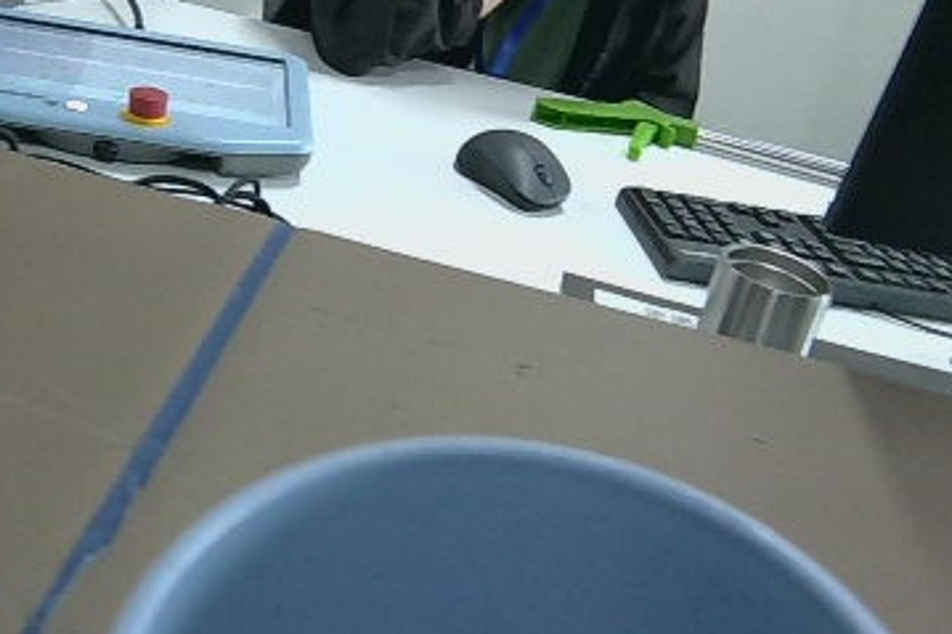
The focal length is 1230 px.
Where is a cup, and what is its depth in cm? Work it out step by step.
Pixel: (765, 295)
Edge pixels: (709, 281), (822, 310)
Size in the image = √((822 - 709)² + (310 - 281)²) = 117 px
Physical size ≈ 5.6 cm
Distance = focal length · physical size / size in the image = 1230 · 5.6 / 117 = 58.9 cm
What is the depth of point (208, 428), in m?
0.440
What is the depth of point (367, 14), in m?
1.137
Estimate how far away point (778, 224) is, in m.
0.986
